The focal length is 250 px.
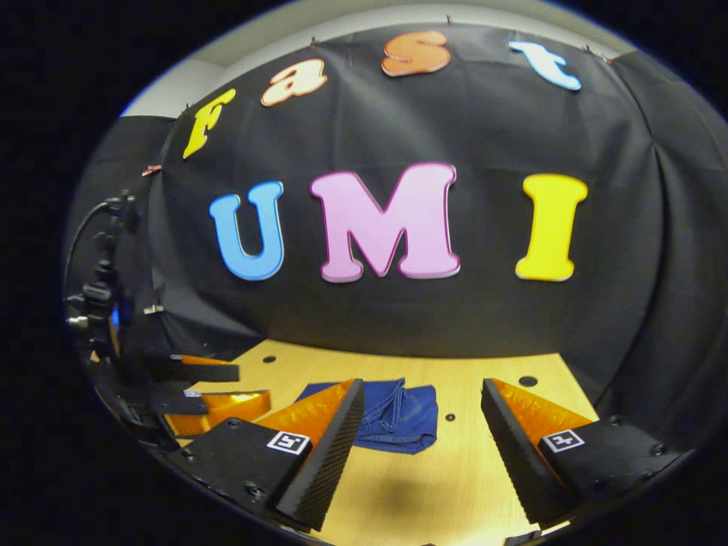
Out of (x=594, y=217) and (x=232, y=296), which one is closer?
(x=594, y=217)

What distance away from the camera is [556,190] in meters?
0.406

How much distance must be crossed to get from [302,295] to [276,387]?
13.71 inches

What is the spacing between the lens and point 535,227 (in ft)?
1.493

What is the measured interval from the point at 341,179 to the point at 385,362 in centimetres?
62.5

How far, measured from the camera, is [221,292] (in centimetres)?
86.5

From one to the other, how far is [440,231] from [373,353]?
0.504 m

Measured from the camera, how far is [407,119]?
47.3 cm

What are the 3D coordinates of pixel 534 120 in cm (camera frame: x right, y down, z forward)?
(37.8, -43.2, 36.2)

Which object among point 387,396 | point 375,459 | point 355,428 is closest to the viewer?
point 355,428

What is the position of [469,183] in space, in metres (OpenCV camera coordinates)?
(0.232, -0.236, 0.482)

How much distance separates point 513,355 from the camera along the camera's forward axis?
58.4 centimetres

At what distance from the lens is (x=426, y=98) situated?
43.6cm

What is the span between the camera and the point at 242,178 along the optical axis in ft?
2.205

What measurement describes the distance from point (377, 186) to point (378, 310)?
1.252 ft

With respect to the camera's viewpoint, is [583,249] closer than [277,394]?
Yes

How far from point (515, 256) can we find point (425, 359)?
0.446 m

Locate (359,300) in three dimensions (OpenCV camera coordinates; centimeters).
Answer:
(-1.5, 8.9, 68.9)

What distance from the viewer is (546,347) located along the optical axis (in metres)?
0.535

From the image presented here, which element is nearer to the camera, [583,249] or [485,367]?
[583,249]

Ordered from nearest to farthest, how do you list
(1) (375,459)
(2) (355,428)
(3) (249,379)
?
(2) (355,428) < (1) (375,459) < (3) (249,379)

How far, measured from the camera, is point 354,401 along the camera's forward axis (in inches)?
4.53

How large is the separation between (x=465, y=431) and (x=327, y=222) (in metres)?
0.651
